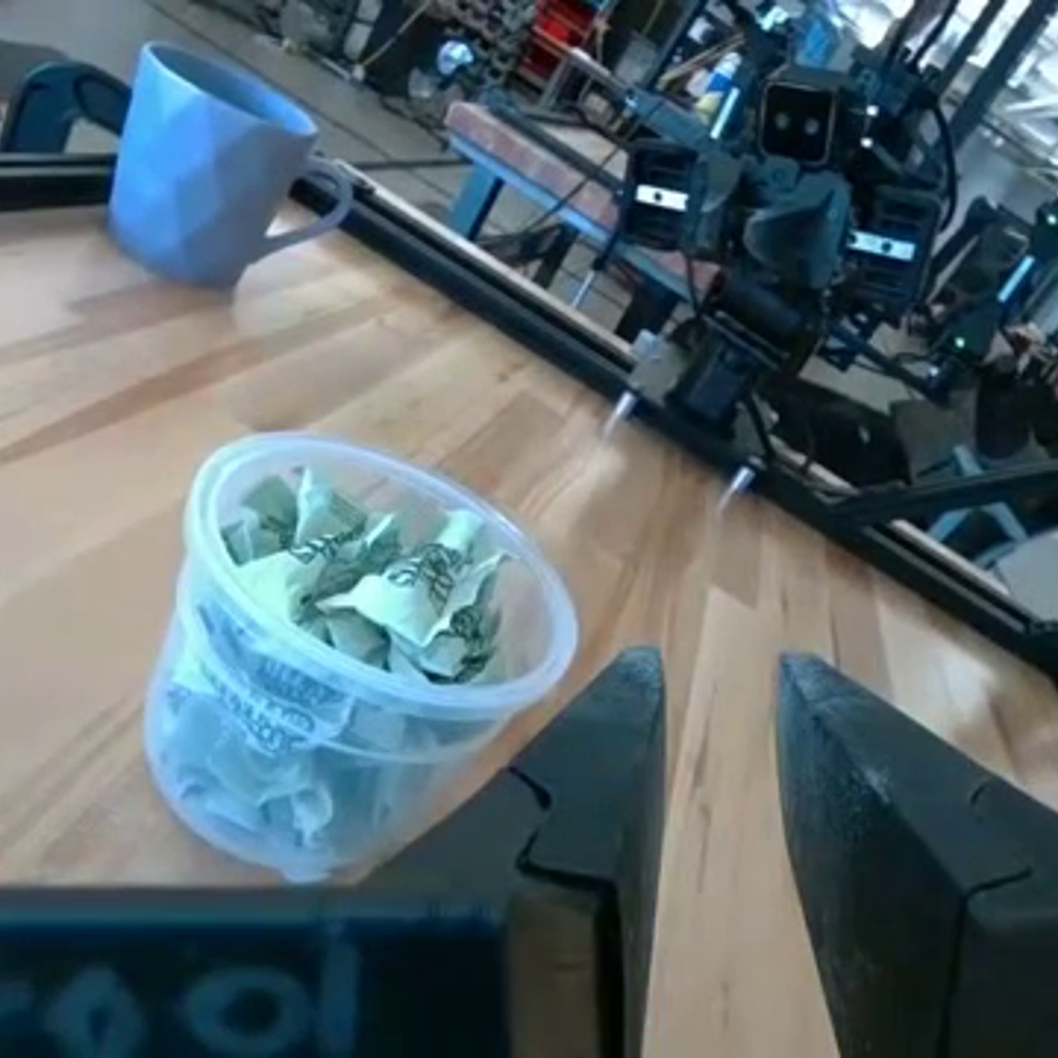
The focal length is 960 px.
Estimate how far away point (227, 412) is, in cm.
42.9
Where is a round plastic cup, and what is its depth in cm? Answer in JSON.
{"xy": [280, 721], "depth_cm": 21.0}
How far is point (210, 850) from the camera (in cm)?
25.2
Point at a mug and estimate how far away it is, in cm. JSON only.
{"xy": [216, 133], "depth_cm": 46.9}
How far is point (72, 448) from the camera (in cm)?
35.2
